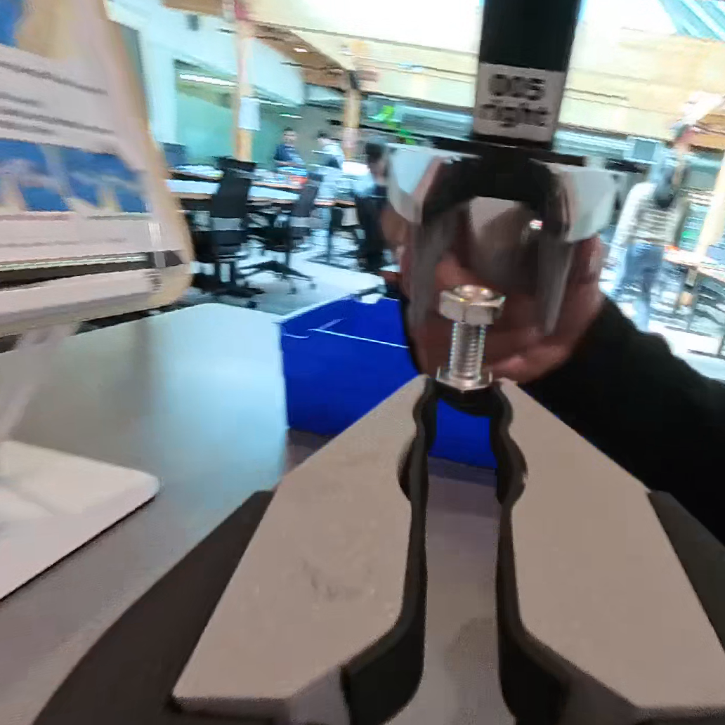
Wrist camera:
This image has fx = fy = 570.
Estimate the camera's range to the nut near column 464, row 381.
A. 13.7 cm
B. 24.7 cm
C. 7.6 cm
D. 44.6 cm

A

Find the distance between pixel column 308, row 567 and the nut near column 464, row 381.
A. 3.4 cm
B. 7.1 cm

B

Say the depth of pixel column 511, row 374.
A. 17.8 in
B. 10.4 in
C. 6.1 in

B

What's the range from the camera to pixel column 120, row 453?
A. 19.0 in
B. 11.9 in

A

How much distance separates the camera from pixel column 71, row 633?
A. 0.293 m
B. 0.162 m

A

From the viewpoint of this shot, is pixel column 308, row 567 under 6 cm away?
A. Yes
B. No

B

